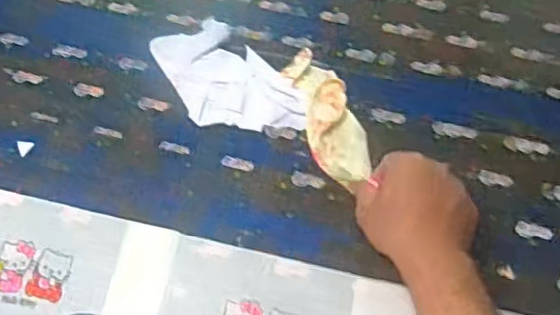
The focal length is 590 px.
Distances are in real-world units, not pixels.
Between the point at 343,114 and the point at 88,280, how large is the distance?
0.321m

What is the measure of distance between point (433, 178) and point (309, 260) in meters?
0.140

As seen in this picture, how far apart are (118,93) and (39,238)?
19.3 centimetres

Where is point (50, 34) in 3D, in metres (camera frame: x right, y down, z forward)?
(-0.287, -0.153, 0.700)

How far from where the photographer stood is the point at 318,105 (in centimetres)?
66.7

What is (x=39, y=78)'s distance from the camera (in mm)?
669

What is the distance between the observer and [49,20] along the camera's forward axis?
2.330ft

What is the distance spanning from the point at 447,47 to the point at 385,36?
0.073 meters

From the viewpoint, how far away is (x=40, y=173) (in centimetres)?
60.9

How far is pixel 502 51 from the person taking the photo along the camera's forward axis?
0.765 metres

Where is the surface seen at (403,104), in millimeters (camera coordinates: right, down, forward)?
(135, -60, 712)

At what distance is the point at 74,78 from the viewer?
671 mm

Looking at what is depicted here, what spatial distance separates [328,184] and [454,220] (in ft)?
0.476

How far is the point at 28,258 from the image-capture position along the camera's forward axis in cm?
56.0

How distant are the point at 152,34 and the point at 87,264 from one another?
0.986 ft

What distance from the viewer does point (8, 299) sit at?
536mm

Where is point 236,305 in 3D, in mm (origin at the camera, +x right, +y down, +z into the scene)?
(-45, 142, 570)

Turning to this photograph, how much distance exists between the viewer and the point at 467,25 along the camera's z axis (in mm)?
780
